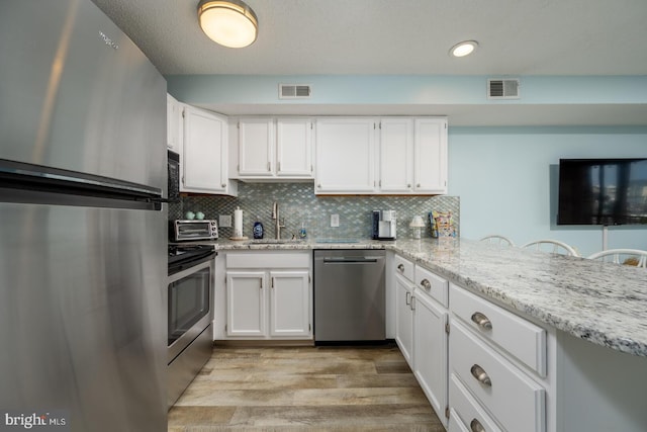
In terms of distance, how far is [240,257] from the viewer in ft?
7.20

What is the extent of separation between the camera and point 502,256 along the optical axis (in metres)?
1.44

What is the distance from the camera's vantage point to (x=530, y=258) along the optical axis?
1.37 metres

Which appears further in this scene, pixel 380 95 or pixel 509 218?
pixel 509 218

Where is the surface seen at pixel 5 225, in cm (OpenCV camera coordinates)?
(-69, 2, 53)

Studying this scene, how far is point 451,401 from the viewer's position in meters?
1.13

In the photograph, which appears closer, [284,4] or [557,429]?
[557,429]

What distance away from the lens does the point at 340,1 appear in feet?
4.91

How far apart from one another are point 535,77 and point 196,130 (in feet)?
10.4

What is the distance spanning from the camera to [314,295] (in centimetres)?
219

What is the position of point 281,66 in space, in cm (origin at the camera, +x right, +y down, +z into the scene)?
(-36, -130, 211)

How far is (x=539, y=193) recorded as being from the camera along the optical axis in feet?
9.37

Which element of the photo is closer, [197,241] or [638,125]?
[197,241]

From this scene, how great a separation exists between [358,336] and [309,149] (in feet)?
6.02

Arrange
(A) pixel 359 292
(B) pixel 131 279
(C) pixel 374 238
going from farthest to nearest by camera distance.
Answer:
(C) pixel 374 238, (A) pixel 359 292, (B) pixel 131 279

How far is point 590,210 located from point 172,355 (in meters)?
4.22

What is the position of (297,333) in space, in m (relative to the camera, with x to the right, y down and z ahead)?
(-0.23, 1.05, 2.18)

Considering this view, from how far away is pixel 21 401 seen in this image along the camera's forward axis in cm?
56

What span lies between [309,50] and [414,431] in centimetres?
263

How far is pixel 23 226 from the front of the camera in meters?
0.55

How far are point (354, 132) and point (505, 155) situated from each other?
187 cm

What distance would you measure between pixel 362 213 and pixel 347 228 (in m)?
0.24

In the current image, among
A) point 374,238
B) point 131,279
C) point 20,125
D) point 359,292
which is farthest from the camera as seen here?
point 374,238
